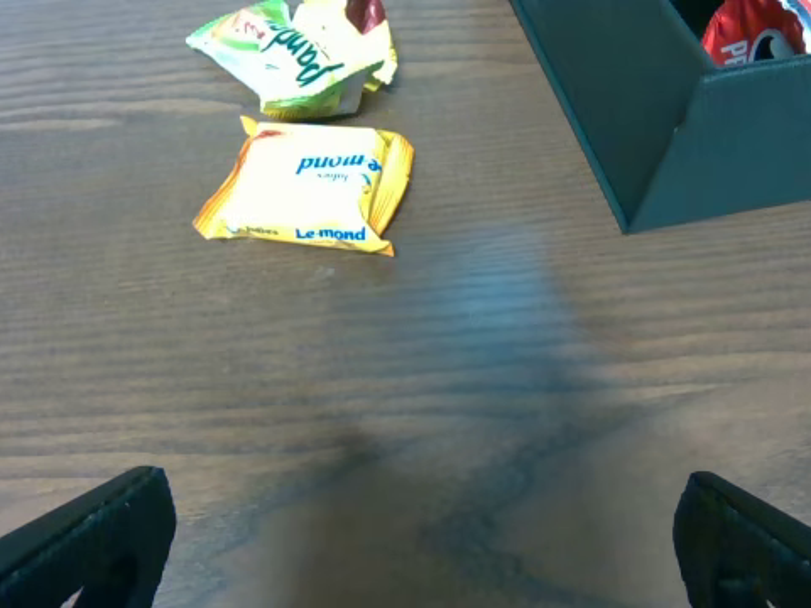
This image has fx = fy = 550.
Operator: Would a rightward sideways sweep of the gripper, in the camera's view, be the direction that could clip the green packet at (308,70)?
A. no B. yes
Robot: A.
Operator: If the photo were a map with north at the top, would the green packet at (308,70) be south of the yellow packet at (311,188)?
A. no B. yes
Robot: A.
